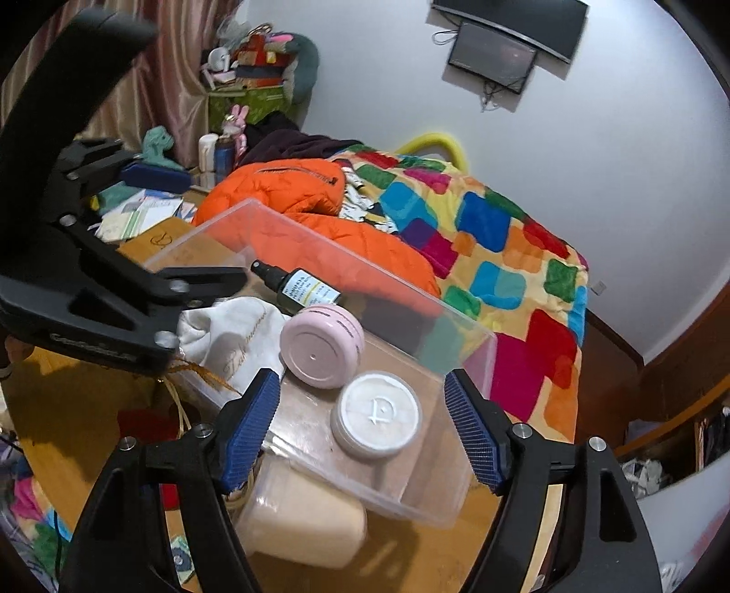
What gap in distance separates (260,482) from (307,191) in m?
0.35

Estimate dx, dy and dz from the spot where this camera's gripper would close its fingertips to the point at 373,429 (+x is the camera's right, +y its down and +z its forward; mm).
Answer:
(9, 51, 53)

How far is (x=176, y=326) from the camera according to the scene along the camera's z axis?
0.09 m

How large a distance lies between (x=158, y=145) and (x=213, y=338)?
1785 millimetres

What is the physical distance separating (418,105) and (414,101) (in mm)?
34

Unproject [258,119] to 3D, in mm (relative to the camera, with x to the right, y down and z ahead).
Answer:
(-566, -1034, 1267)

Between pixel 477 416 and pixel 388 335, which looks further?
pixel 388 335

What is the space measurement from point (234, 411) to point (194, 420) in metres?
0.14

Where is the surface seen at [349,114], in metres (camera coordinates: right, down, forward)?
(-0.060, -1.149, 1.438)

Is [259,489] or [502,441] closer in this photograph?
[502,441]

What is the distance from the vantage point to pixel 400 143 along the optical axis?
1.45m

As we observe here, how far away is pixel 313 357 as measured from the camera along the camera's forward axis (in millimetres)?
196

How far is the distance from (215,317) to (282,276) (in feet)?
0.30

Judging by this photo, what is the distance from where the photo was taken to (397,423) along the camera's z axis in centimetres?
18.8

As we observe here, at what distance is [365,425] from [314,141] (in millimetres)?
933

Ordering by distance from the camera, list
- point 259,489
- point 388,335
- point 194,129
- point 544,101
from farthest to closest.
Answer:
point 194,129, point 544,101, point 388,335, point 259,489

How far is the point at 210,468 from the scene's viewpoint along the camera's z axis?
0.06m

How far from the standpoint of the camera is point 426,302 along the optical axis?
22.6 cm

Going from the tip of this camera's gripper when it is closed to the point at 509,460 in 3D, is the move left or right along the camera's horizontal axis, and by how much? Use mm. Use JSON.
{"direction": "right", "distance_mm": 40}

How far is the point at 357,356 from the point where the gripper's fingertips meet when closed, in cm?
6.3

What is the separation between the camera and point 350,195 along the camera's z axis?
21.29 inches

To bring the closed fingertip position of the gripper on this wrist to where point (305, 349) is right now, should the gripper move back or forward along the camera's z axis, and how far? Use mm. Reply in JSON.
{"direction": "forward", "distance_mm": 65}

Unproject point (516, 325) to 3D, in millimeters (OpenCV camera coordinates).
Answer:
(311, 45, 497)

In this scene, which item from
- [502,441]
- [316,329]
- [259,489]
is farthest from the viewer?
[316,329]

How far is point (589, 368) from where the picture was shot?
122.2 cm

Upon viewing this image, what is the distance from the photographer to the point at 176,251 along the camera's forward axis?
180 mm
